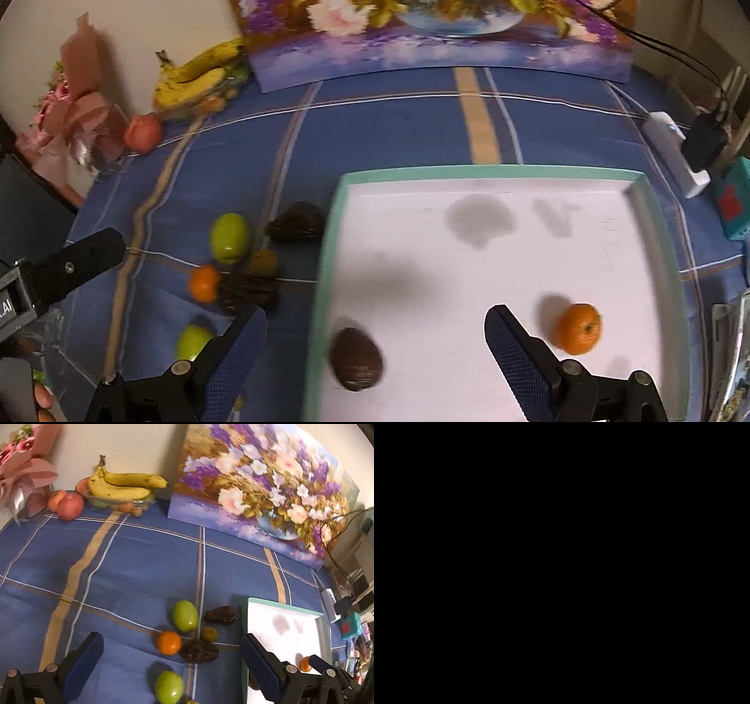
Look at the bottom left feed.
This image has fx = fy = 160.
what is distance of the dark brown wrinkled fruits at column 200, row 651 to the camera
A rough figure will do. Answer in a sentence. Relative to the camera, the dark brown wrinkled fruits at column 200, row 651 sit at a depth of 21 cm.
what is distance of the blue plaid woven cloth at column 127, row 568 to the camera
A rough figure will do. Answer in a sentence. Relative to the camera, the blue plaid woven cloth at column 127, row 568 sits at a depth of 29 cm.
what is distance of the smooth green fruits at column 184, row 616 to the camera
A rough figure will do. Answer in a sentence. Relative to the camera, the smooth green fruits at column 184, row 616 sit at a depth of 23 cm.
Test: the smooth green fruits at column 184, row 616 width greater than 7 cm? No
